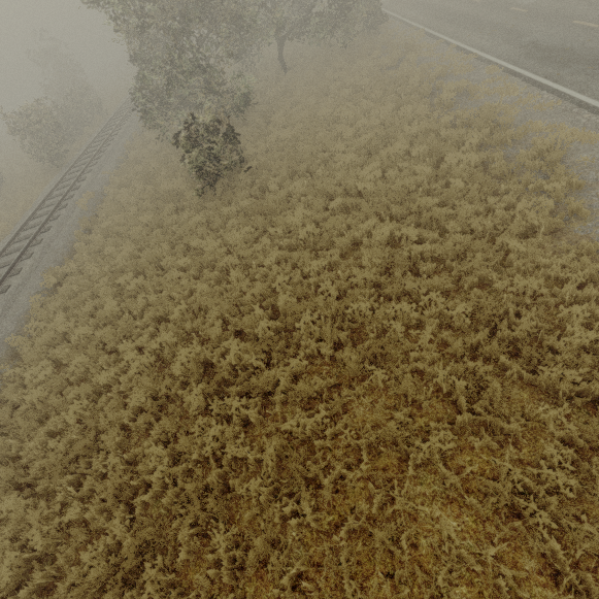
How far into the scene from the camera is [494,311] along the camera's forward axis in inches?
255

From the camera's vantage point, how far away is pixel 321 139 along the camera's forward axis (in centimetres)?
1374

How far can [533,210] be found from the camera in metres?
8.23

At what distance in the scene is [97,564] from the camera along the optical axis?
561 cm

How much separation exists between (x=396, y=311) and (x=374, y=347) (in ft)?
5.05

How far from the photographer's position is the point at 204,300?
9475 millimetres

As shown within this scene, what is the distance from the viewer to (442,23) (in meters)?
20.1

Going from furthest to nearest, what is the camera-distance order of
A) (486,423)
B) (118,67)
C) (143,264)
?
(118,67)
(143,264)
(486,423)

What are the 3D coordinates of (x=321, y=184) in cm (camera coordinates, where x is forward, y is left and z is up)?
(1151, -74, 403)

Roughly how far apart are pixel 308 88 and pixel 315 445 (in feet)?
64.9

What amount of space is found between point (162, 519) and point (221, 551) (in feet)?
5.40

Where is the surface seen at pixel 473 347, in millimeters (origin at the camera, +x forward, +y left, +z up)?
(6607, -3437, -955)

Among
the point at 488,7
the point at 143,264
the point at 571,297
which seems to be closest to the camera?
the point at 571,297

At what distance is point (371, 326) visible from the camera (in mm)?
7508

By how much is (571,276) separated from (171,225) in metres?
12.5

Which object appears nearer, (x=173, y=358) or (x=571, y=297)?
(x=571, y=297)

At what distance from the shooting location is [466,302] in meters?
7.44

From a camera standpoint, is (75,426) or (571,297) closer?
(571,297)

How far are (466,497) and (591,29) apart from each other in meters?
18.8

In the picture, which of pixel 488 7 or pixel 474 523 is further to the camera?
pixel 488 7

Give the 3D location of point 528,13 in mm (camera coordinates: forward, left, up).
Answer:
(16755, -11430, 14289)

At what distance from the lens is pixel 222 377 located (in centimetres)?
791

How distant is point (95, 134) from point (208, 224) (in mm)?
21869
